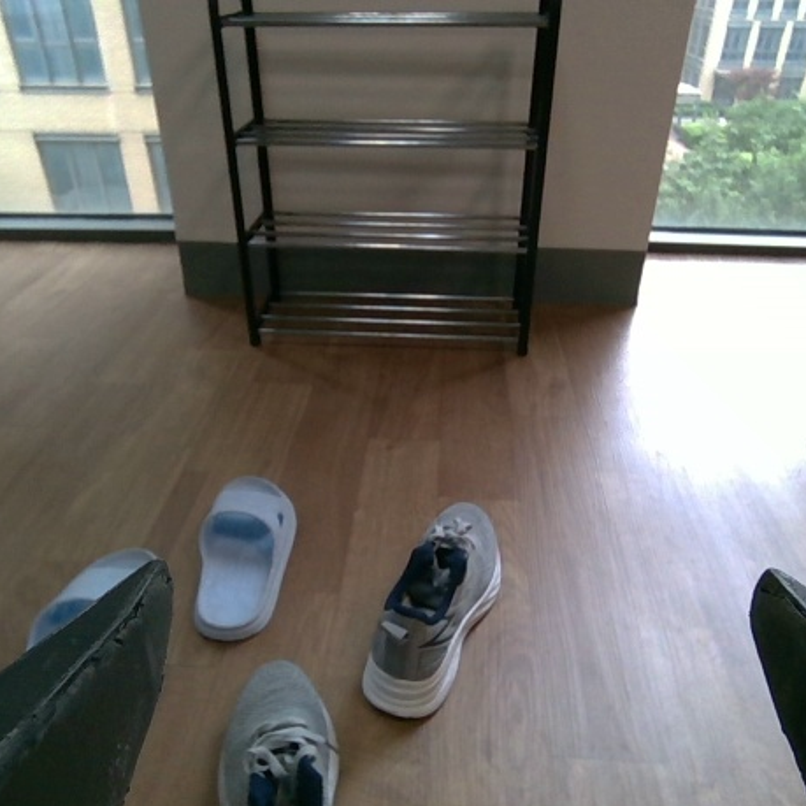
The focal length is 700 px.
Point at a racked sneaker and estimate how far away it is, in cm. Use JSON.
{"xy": [446, 589], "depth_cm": 66.5}
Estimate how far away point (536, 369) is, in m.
1.20
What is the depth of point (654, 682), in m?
0.67
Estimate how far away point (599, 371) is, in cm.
119.9
